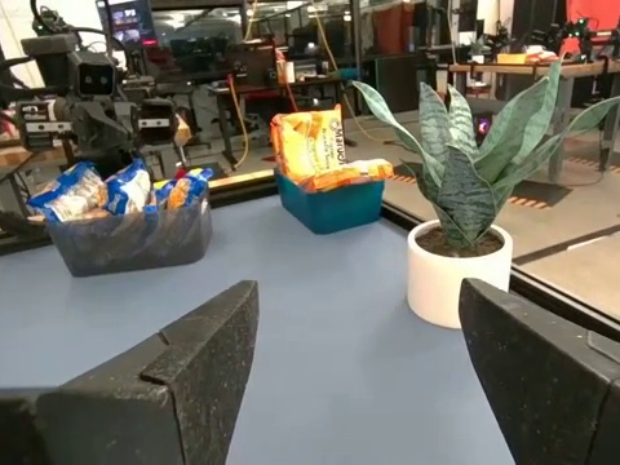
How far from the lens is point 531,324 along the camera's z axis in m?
0.078

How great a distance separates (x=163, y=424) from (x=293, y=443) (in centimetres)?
26.5

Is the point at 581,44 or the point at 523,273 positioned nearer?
the point at 523,273

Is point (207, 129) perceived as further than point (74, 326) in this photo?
Yes

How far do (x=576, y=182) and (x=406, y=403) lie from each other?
328.2 cm

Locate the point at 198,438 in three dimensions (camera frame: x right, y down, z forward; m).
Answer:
(-0.018, 0.033, 0.068)

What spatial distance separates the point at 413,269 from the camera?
0.399m

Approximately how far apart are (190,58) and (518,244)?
3.263 meters

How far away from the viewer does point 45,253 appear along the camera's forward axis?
0.633 metres

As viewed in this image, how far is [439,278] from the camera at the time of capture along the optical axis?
374 mm

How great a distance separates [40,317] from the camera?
46.5cm

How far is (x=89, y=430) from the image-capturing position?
4.1 centimetres

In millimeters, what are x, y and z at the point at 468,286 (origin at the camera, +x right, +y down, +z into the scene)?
(40, 13, 104)

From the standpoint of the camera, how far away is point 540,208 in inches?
103.63

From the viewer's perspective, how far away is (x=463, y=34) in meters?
3.785

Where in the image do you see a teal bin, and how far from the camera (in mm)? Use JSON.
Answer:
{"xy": [330, 204], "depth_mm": 591}

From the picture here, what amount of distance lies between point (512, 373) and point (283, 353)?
1.023 feet
